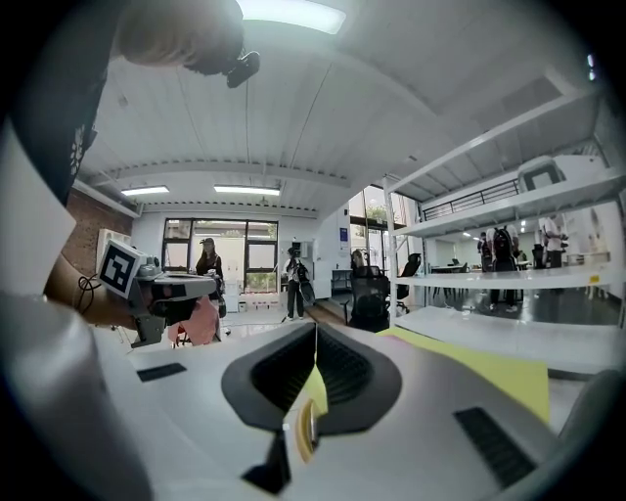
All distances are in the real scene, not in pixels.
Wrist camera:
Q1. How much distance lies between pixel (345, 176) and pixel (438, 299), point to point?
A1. Approximately 3.55 metres

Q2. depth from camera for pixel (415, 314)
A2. Approximately 1.21 metres

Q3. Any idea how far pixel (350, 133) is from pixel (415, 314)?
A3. Approximately 2.26 metres

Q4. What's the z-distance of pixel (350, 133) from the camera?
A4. Approximately 1.62 metres

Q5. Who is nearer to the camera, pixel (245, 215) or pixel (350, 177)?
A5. Pixel (350, 177)

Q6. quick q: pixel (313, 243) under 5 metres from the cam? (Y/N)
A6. Y

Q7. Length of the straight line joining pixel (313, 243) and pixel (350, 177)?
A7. Approximately 1.98 metres

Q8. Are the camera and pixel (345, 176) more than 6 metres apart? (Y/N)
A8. N

